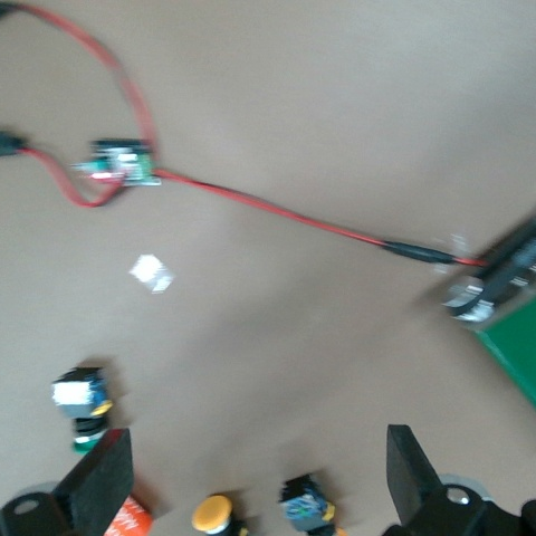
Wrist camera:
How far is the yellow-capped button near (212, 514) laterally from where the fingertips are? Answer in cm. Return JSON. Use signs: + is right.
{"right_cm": -7}
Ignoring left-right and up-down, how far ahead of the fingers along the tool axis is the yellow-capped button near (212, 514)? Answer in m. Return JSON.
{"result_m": 0.25}
